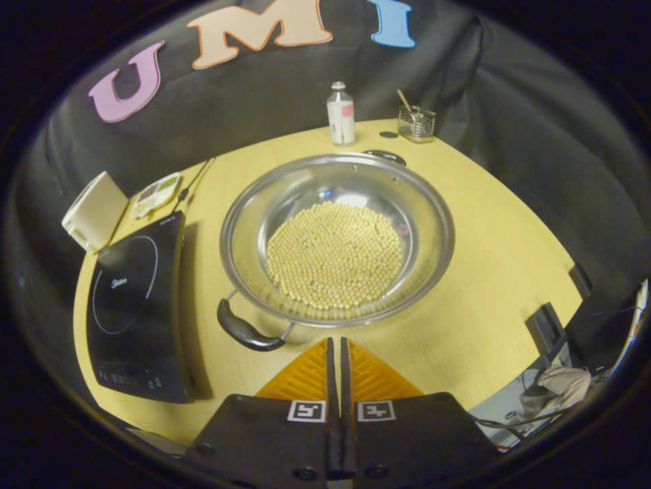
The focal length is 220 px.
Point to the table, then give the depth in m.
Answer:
(497,272), 0.239 m

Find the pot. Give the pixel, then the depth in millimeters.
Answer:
[337, 238], 307 millimeters

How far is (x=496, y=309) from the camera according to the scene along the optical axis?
208mm

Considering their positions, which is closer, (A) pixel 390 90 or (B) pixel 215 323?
(B) pixel 215 323

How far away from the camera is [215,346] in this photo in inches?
8.82

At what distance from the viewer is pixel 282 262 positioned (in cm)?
29.3

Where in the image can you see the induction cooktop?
(134, 312)

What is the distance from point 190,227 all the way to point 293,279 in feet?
0.851

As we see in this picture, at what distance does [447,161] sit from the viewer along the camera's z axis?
41.8cm

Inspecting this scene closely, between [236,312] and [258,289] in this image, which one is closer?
[258,289]

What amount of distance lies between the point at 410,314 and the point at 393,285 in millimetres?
45

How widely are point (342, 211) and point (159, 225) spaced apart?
327 millimetres

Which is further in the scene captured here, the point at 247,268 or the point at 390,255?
the point at 390,255

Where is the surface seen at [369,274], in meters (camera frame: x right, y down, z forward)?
(0.056, 0.043, 0.265)

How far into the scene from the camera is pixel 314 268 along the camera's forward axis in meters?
0.282

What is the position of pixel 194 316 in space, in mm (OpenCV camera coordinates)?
(-187, 114, 252)

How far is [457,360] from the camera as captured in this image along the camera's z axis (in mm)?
180

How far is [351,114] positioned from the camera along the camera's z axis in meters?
0.411

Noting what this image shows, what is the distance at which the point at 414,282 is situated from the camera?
0.216 m

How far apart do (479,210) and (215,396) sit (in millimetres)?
523
